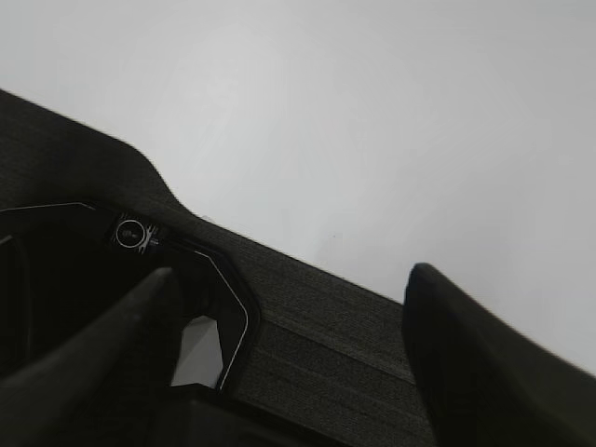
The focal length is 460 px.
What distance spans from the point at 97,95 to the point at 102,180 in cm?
74.2

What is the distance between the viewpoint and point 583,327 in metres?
0.272

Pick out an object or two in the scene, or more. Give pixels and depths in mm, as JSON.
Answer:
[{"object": "black textured block", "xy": [317, 326], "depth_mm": 957}]

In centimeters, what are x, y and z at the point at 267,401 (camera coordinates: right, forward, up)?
(-6.7, 94.8, -40.4)

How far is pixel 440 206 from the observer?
27.3 cm

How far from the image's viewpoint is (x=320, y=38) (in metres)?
0.276

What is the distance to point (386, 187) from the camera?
27.2 cm

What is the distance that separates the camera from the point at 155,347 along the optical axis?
10.0 cm

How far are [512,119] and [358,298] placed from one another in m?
0.728

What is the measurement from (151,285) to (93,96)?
8.06 inches

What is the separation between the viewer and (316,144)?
0.895 feet

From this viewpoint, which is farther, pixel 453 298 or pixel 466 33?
pixel 466 33

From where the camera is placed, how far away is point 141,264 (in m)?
0.811

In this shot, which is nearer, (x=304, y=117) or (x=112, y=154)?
(x=304, y=117)

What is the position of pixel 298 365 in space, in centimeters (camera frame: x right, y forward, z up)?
(-0.3, 95.3, -33.2)

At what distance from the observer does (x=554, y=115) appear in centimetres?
27.7

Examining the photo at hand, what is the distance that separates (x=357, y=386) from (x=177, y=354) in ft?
3.007

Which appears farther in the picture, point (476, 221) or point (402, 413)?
point (402, 413)
